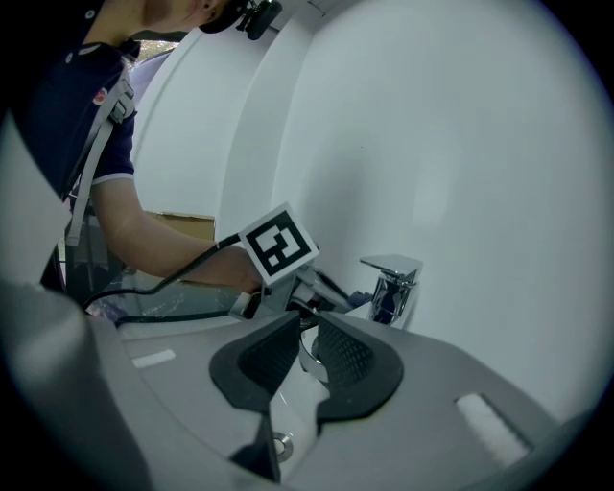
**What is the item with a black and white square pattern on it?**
A fiducial marker

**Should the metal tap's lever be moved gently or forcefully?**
Gently

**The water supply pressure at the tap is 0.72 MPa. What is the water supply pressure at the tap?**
The water supply pressure at the tap is 0.72 MPa.

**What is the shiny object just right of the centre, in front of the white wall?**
A chrome faucet

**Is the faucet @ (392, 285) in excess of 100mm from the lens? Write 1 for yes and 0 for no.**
1

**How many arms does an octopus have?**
An octopus has eight arms.

